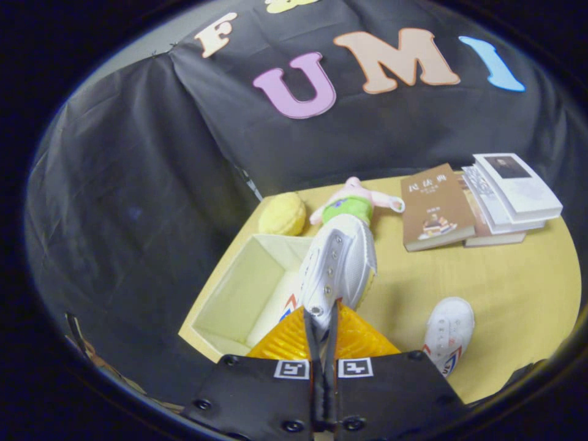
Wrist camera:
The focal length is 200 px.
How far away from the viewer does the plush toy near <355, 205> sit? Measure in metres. 0.465 m.
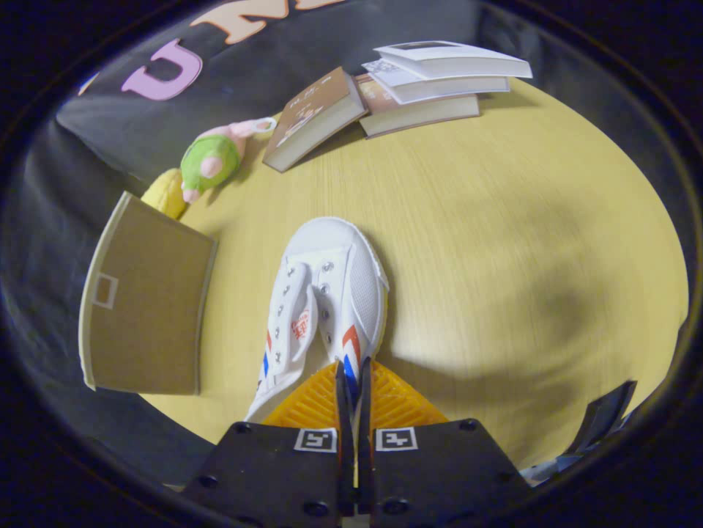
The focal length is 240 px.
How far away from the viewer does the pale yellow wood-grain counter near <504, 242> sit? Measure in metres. 0.169 m.
